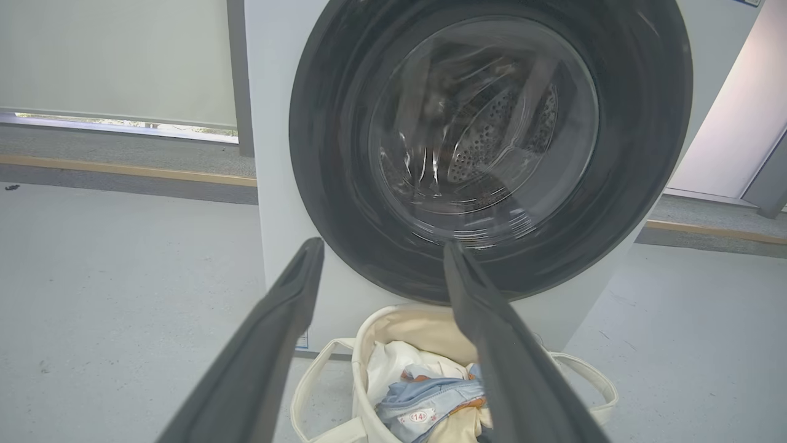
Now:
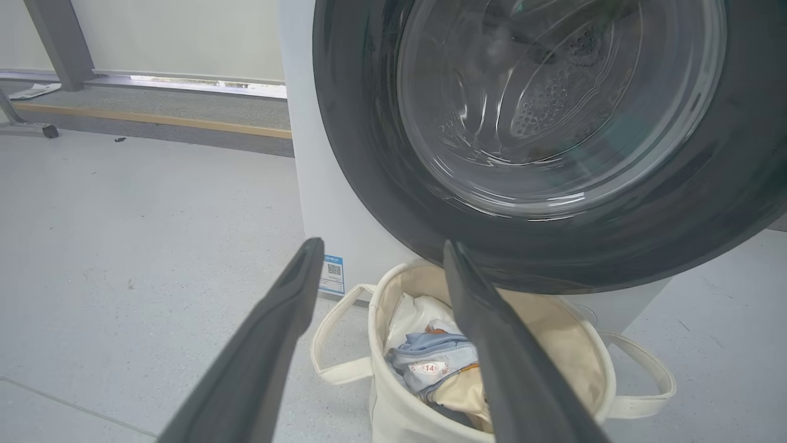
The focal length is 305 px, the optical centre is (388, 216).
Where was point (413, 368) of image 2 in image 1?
[402, 419]
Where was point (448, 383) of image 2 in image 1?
[439, 429]
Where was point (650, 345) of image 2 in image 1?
[584, 357]
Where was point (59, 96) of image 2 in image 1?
out of view
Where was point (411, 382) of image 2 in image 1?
[401, 435]
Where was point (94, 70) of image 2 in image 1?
out of view
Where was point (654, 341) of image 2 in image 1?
[586, 353]
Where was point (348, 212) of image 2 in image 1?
hidden
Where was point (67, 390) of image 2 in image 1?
out of view
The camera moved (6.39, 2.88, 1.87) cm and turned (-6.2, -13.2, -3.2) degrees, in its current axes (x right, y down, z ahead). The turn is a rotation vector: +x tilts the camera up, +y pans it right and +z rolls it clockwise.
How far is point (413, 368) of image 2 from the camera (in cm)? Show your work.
Same point in image 1: (402, 419)
Lens distortion: small
Corrected for the turn = (402, 419) rotated by (6.2, 13.2, 3.2) degrees = (461, 382)
Shift in x = 461 - 413 = 48 px
Pixels from centre = 461 - 388 = 73 px
Depth = (focal length * move right - pixels from centre * move ahead) / shift = (305 * 6.39 - 73 * 1.87) / 48 = (1948.95 - 136.51) / 48 = 1812.44 / 48 = 37.8 cm
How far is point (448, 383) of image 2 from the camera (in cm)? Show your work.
Same point in image 1: (439, 429)
Lens distortion: small
Corrected for the turn = (439, 429) rotated by (6.2, 13.2, 3.2) degrees = (498, 398)
Shift in x = 498 - 448 = 50 px
Pixels from centre = 498 - 388 = 110 px
Depth = (focal length * move right - pixels from centre * move ahead) / shift = (305 * 6.39 - 110 * 1.87) / 50 = (1948.95 - 205.7) / 50 = 1743.25 / 50 = 34.9 cm
